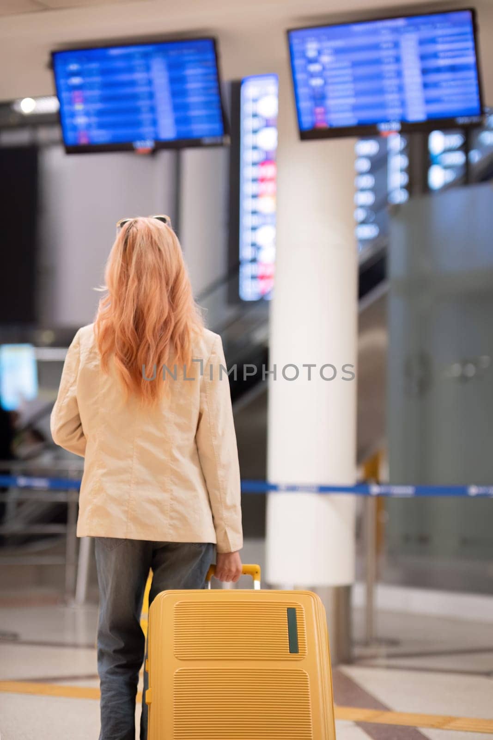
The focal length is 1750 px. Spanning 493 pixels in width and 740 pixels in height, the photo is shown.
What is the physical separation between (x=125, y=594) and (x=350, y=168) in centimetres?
591

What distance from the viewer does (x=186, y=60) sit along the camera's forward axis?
9859 mm

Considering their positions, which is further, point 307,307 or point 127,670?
point 307,307

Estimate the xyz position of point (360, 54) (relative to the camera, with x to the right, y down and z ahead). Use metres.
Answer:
(0.62, -1.70, 9.42)

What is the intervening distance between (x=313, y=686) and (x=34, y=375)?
25.5 m

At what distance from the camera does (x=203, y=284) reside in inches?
1099

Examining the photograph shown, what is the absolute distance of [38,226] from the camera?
2812cm

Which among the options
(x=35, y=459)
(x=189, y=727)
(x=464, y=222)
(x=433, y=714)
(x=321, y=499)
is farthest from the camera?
(x=35, y=459)

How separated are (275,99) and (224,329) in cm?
710

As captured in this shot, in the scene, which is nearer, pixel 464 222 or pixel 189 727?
pixel 189 727

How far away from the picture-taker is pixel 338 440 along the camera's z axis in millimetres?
10742

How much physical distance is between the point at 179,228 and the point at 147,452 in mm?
22853

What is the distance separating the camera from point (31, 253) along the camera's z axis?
28.0 m

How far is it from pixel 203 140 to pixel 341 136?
899 millimetres

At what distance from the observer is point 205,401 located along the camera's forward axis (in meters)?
5.59

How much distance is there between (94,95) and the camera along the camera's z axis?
33.6 ft

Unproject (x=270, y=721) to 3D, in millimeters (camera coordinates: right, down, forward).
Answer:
(66, 986, 4910)

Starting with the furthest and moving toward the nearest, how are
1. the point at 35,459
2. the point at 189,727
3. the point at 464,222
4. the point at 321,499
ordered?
the point at 35,459 → the point at 464,222 → the point at 321,499 → the point at 189,727

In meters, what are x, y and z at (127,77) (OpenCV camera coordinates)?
(-0.69, -1.69, 10.12)

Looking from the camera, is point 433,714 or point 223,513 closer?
point 223,513

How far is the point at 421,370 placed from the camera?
17.7 metres

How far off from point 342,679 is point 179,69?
11.6ft

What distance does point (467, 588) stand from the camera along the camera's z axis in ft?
52.2
